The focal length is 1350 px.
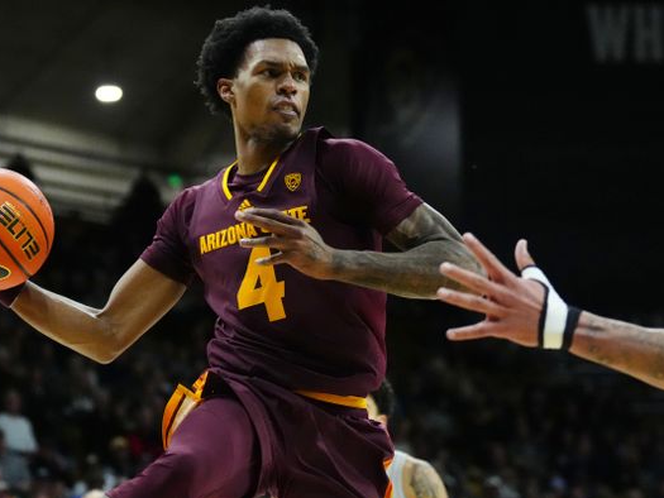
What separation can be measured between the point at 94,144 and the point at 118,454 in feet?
40.4

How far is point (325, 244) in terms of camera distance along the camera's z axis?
13.5 feet

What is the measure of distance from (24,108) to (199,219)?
20.2 meters

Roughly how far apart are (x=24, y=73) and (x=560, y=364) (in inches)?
429

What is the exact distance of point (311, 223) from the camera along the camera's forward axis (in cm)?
452

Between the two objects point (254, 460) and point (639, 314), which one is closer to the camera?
point (254, 460)

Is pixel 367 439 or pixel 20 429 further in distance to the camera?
pixel 20 429

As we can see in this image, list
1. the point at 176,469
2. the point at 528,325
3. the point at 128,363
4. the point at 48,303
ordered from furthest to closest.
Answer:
the point at 128,363, the point at 48,303, the point at 176,469, the point at 528,325

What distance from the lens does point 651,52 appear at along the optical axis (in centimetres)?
2267

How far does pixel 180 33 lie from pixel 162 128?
6.96 ft

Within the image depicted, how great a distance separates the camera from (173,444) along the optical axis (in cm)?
404

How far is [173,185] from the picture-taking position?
25848 mm

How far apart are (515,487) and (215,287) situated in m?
14.0

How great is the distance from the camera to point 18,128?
24.2 metres

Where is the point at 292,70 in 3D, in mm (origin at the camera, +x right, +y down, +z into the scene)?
(-140, -640, 4819)

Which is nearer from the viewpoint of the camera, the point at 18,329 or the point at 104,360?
the point at 104,360

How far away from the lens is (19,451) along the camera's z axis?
13.7 m

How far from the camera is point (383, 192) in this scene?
4.51m

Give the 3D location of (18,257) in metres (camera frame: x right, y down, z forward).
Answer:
(-1.10, 0.03, 4.70)

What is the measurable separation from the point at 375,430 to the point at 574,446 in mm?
16689

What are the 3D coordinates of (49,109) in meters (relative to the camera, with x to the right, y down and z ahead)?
(-5.15, -2.55, 24.48)

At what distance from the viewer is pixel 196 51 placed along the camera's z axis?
2498 centimetres

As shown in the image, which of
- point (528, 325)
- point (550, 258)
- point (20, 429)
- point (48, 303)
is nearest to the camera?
point (528, 325)
